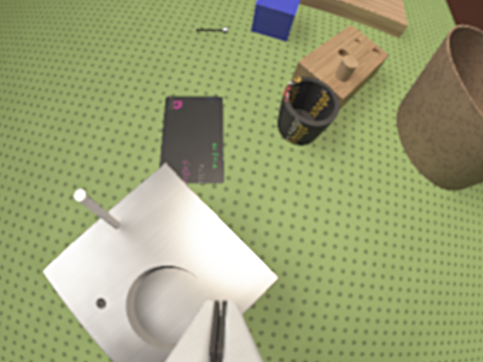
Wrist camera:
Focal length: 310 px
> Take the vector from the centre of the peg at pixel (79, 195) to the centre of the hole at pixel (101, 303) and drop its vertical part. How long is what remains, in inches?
Approximately 1.7 in
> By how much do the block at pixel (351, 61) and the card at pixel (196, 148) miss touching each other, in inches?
Approximately 2.7 in
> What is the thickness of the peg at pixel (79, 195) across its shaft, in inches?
Approximately 0.2 in
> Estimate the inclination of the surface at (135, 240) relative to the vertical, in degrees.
Approximately 90 degrees
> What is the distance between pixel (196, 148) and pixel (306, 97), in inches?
Approximately 4.2 in
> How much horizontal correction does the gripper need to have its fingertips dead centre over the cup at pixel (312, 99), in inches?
Approximately 6.7 in
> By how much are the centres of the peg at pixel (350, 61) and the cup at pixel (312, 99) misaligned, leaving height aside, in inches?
Approximately 2.0 in
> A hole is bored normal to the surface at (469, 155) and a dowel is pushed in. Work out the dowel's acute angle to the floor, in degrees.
Approximately 5 degrees
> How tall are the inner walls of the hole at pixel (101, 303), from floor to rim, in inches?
Approximately 0.5 in
